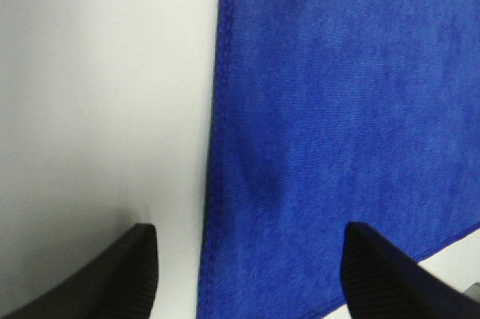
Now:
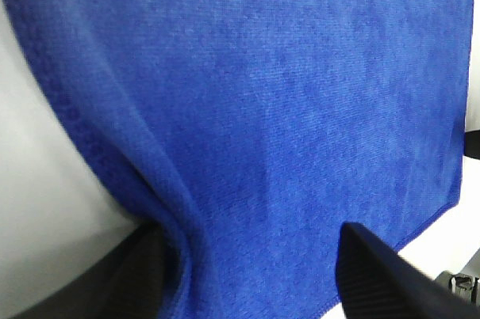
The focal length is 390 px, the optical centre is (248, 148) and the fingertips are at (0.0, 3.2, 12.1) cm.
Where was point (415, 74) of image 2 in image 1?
[479, 90]
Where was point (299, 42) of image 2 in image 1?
[398, 42]
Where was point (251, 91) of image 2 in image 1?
[360, 75]
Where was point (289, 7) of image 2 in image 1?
[396, 13]
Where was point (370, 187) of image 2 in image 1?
[431, 182]
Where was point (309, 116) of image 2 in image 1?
[395, 106]
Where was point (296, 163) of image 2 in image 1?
[380, 143]
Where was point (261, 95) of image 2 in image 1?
[366, 80]
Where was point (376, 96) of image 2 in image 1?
[446, 102]
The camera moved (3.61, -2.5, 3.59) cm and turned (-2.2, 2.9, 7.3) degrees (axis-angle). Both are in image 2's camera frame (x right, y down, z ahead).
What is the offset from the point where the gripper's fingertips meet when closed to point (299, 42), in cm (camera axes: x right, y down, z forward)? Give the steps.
Match in image 1: (398, 42)
Lens distortion: small
Without the rotation = (398, 42) rotated by (2.2, -2.9, -7.3) degrees = (362, 11)
Disparity in x = 362 - 299 = 63 px
Pixels from centre = 362 - 248 = 114 px
Depth = (focal length * move right - pixels from centre * move ahead) / disparity = (390 * 3.61 - 114 * 3.59) / 63 = (1407.9 - 409.26) / 63 = 998.64 / 63 = 15.9 cm
Right of the camera = (x - centre x) * depth / focal length = (299 - 248) * 15.9 / 390 = 2.1 cm
Down from the camera = (y - centre y) * depth / focal length = (42 - 148) * 15.9 / 390 = -4.3 cm
From the fingertips = (right, down, depth) - fingertips = (2.1, -4.3, 15.9) - (0.0, 3.2, 12.1) = (2.1, -7.5, 3.8) cm
Between the fingers? no
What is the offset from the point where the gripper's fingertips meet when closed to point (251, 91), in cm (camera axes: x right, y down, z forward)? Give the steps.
Match in image 1: (360, 75)
Lens distortion: small
Without the rotation = (360, 75) rotated by (2.2, -2.9, -7.3) degrees = (329, 48)
Disparity in x = 329 - 251 = 78 px
Pixels from centre = 329 - 248 = 81 px
Depth = (focal length * move right - pixels from centre * move ahead) / disparity = (390 * 3.61 - 81 * 3.59) / 78 = (1407.9 - 290.79) / 78 = 1117.11 / 78 = 14.3 cm
Right of the camera = (x - centre x) * depth / focal length = (251 - 248) * 14.3 / 390 = 0.1 cm
Down from the camera = (y - centre y) * depth / focal length = (91 - 148) * 14.3 / 390 = -2.1 cm
From the fingertips = (right, down, depth) - fingertips = (0.1, -2.1, 14.3) - (0.0, 3.2, 12.1) = (0.1, -5.3, 2.2) cm
Between the fingers? no
